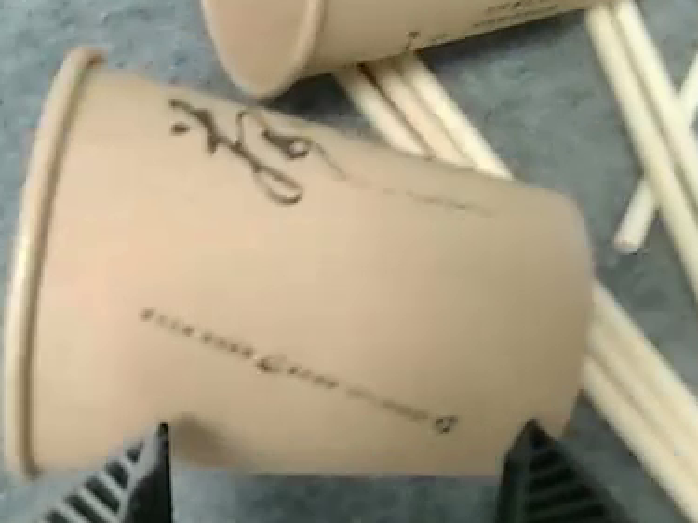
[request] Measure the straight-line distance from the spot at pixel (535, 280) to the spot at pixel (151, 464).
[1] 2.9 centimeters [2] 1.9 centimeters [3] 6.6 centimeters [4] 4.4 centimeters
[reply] 3
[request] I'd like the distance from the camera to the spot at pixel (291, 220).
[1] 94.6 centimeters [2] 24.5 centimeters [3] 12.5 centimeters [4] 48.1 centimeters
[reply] 3
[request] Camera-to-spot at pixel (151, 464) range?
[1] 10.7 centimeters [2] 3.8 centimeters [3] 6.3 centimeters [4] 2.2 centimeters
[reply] 1
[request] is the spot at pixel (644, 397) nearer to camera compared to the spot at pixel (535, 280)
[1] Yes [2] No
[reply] 2
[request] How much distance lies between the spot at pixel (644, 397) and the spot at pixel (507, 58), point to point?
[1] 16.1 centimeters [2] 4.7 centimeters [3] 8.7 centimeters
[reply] 3
